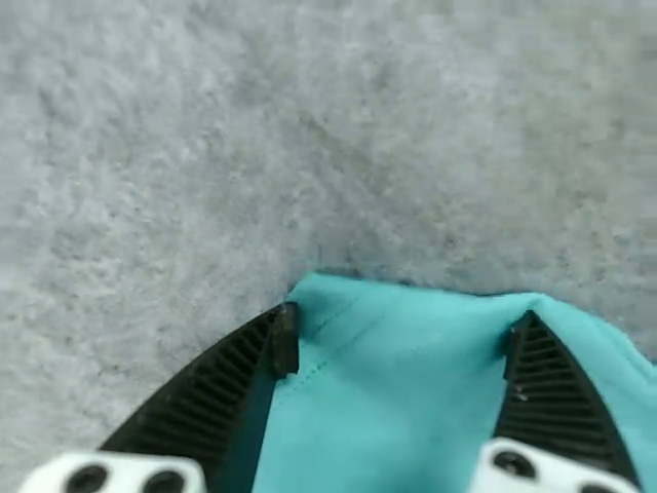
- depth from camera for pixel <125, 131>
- 9.8 cm.
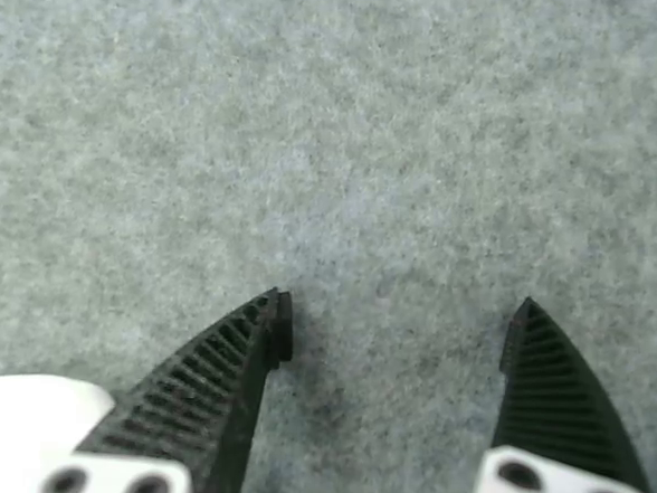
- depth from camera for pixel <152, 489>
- 7.4 cm.
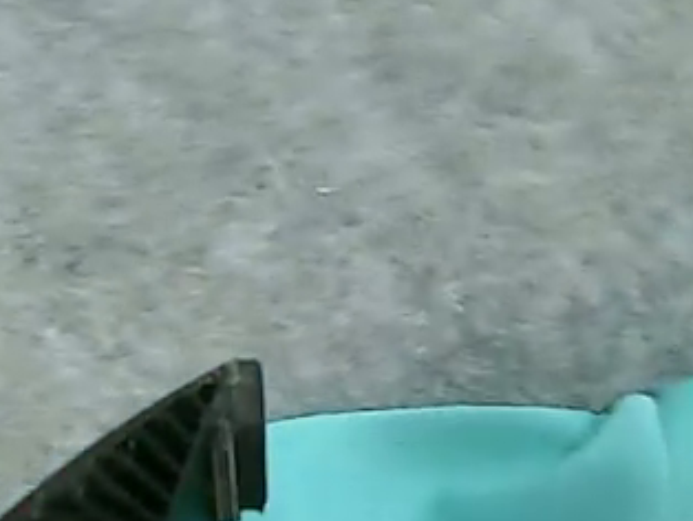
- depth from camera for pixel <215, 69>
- 16.3 cm.
